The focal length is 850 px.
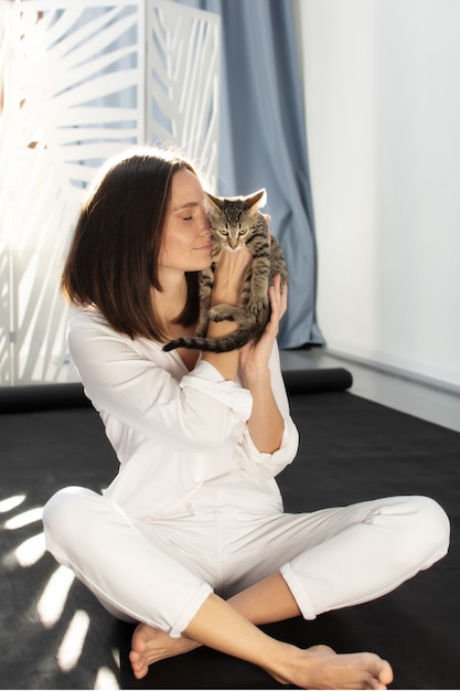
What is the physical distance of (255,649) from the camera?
1403 mm

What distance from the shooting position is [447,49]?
397 cm

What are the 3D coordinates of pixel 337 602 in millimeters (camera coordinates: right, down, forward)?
(193, 463, 1527)

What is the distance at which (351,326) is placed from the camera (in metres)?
5.11

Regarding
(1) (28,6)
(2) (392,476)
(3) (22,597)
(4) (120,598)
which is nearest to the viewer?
(4) (120,598)

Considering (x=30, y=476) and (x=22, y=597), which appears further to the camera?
(x=30, y=476)

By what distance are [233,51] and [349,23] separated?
0.83m

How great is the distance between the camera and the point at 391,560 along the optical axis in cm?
151

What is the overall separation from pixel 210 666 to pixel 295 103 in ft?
14.9

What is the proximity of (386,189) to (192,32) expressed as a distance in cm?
134

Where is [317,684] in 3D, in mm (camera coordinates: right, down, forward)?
(143, 559, 1392)

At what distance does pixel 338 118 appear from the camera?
5.15 m

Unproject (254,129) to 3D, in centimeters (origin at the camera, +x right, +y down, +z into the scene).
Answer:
(16, -139, 546)

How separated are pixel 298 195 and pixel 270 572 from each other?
160 inches

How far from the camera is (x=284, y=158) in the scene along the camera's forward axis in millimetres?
5410

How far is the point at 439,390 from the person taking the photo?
13.2ft

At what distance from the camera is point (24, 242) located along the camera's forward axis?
3918 mm

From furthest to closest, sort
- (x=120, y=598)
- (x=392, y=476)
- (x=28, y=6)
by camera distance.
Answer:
(x=28, y=6) > (x=392, y=476) > (x=120, y=598)

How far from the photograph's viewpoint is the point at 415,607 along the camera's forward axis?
5.74 feet

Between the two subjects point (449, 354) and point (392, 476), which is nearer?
point (392, 476)

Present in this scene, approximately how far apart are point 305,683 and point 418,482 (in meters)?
1.26

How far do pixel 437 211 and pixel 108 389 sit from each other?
290 cm

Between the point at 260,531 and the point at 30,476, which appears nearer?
the point at 260,531
